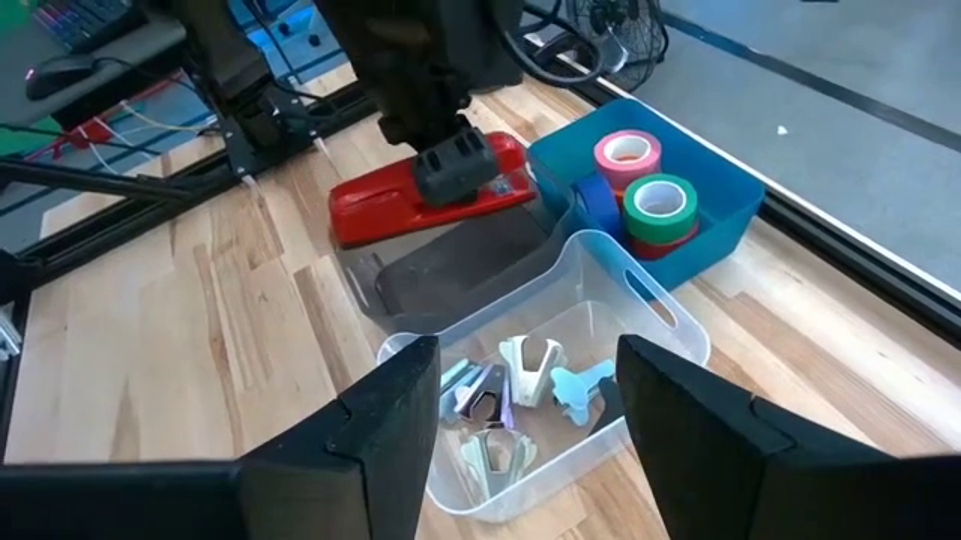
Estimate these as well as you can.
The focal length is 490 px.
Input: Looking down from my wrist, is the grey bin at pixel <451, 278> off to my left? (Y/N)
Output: Y
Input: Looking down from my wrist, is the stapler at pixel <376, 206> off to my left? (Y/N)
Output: Y
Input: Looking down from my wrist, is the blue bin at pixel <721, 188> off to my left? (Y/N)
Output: N
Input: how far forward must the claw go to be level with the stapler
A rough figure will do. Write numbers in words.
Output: twenty-eight centimetres
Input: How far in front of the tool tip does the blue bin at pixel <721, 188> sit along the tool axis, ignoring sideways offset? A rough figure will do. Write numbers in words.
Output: thirty-two centimetres
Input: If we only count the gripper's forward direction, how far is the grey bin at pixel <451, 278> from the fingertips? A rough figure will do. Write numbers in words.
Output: thirty-five centimetres
